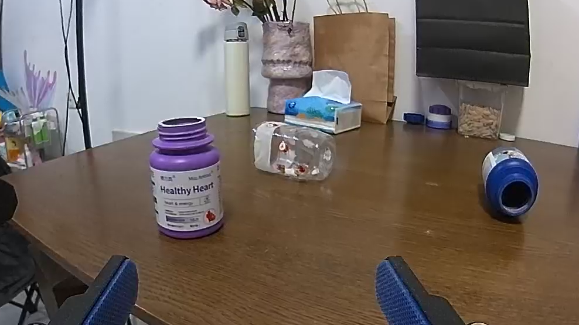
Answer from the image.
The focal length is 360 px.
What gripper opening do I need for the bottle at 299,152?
About 6.3 centimeters, judging by the image.
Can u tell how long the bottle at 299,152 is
10.2 centimeters end to end.
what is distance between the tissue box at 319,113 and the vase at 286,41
Around 25.5 centimeters, point to point.
